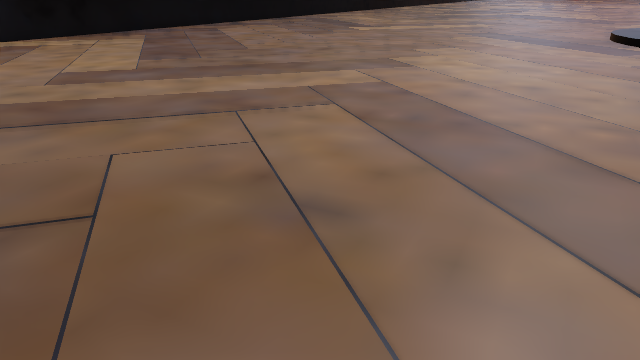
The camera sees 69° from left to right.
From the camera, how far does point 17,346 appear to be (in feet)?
0.359

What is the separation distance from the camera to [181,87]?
1.325 ft

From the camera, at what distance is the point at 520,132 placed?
10.81 inches

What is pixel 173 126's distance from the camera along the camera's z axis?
0.944 ft

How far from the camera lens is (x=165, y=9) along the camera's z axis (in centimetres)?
105.5

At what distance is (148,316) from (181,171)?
10.6 cm

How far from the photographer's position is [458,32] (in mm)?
949

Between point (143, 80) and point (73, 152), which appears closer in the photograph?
point (73, 152)

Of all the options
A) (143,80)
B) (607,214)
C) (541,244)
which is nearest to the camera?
(541,244)

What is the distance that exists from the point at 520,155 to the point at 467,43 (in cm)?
56.7

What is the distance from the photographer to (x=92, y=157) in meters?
0.233

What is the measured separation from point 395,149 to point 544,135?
9.4 centimetres

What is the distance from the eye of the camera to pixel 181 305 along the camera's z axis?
0.124 m

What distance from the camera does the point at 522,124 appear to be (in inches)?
11.46

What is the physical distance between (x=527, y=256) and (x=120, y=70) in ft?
1.520

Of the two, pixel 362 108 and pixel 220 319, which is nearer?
pixel 220 319

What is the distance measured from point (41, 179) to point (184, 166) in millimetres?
61

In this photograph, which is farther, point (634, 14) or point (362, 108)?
point (634, 14)

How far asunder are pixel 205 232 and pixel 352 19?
1.329 meters

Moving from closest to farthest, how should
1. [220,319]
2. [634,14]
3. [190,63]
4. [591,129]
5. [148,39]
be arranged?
[220,319] → [591,129] → [190,63] → [148,39] → [634,14]

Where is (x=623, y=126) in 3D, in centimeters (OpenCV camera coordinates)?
(18.9, -3.3, 28.9)

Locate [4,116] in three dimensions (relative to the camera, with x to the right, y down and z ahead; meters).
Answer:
(-0.210, -0.042, 0.309)

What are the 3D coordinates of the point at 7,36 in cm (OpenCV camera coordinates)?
(-51.6, -23.7, 76.7)
